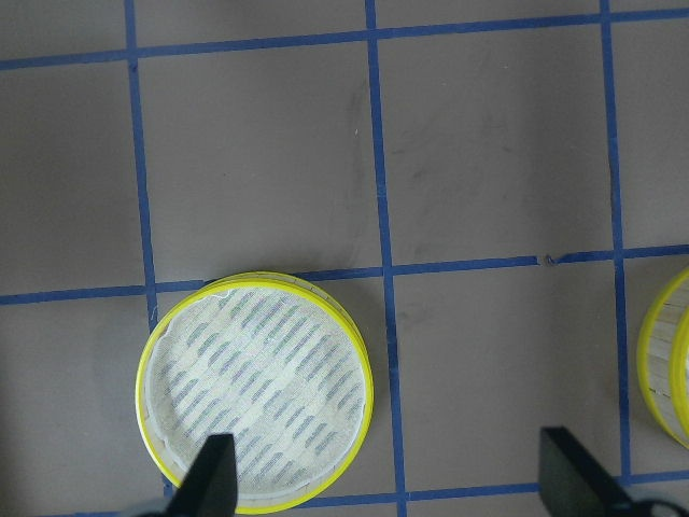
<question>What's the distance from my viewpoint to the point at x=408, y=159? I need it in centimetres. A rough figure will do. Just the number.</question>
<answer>51</answer>
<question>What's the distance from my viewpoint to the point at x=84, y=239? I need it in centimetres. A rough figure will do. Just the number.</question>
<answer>51</answer>
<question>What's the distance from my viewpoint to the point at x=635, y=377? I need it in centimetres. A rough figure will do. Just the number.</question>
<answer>52</answer>
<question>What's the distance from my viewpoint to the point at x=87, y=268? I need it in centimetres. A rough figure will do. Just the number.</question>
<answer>51</answer>
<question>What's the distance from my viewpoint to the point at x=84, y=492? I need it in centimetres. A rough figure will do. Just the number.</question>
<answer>52</answer>
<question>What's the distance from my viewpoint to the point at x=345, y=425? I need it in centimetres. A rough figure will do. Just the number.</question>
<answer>49</answer>
